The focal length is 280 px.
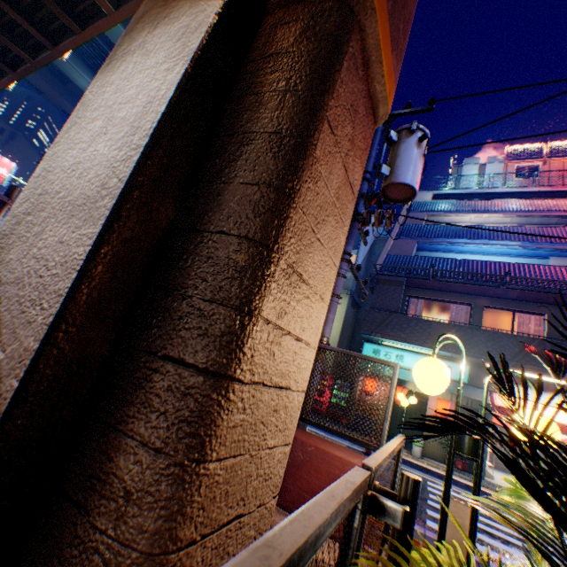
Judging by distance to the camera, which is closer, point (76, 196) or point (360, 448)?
point (76, 196)

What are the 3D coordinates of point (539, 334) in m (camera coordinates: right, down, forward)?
(10.62, 2.11, 11.73)

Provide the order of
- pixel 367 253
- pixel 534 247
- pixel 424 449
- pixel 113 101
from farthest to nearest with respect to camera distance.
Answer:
pixel 367 253 > pixel 534 247 > pixel 424 449 > pixel 113 101

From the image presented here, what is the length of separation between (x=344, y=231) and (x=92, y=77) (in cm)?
4229

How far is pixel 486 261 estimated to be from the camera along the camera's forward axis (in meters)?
13.0

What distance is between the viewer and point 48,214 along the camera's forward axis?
2.01 meters

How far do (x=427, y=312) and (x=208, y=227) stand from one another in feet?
47.3

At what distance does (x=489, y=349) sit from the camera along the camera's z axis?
10891mm

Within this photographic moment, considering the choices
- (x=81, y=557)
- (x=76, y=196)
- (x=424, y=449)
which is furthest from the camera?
(x=424, y=449)

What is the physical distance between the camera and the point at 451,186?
67.3ft

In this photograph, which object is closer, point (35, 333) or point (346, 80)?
point (35, 333)

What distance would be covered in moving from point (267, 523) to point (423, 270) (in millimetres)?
11962

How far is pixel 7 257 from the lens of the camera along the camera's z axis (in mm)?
2037

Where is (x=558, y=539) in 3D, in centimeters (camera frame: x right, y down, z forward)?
(137, 127, 141)

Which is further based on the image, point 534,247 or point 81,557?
point 534,247

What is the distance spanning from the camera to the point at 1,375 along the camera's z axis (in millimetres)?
1478

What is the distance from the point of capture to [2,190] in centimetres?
4681

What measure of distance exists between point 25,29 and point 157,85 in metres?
12.7

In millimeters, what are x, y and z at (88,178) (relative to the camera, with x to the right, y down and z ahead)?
(-1346, -723, 1953)

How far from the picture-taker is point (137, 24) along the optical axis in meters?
2.88

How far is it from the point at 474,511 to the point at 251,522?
65.3 inches

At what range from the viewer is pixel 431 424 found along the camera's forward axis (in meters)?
1.85

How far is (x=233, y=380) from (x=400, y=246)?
15.8 metres
